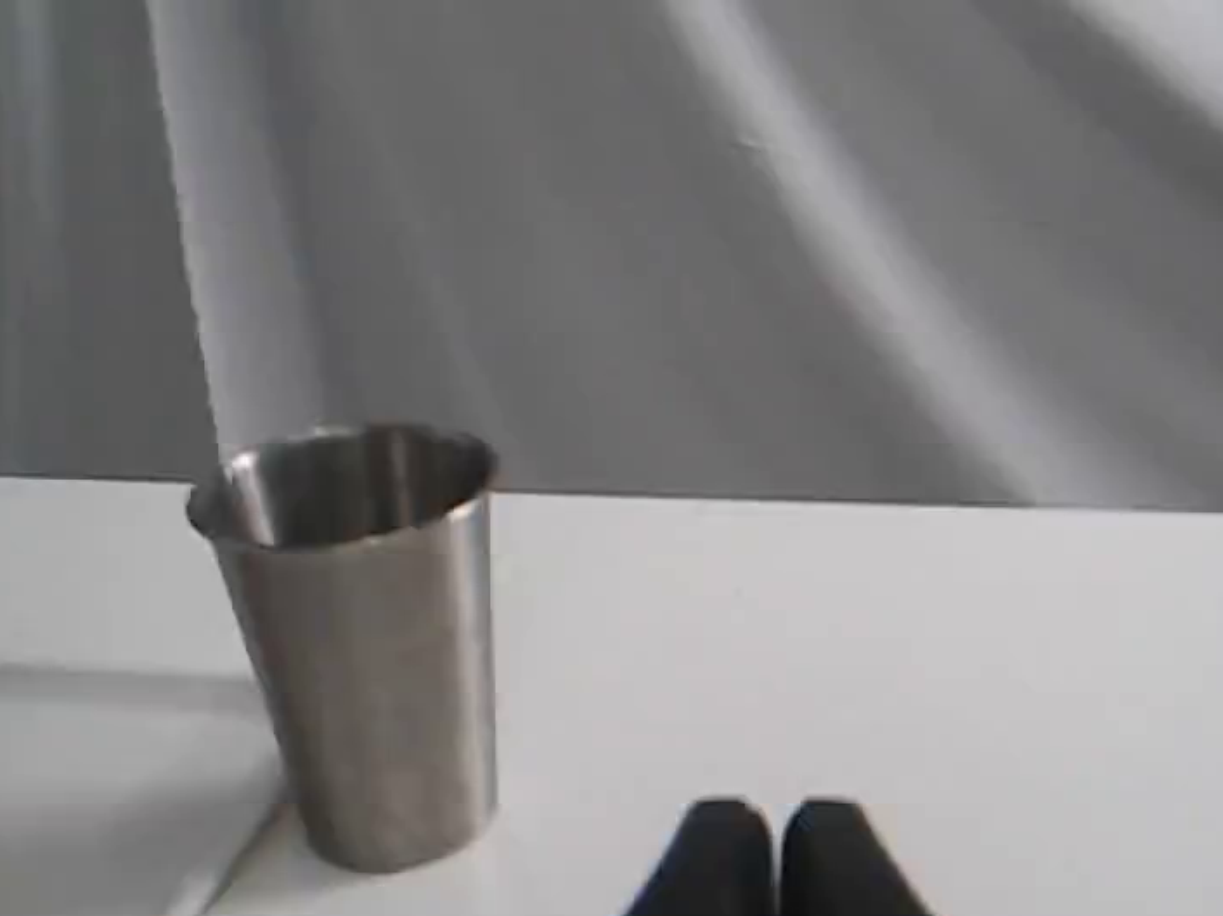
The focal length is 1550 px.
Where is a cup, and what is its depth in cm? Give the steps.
Position in the image: (338, 513)
Edge pixels: (342, 428), (342, 866)
Apparent size = 866 - 428 = 438 px
Real size ≈ 13.8 cm
Depth = focal length * real size / apparent size = 1550 * 13.8 / 438 = 48.8 cm
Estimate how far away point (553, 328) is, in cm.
125.3
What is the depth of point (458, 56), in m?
1.161
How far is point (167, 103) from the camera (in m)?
1.214
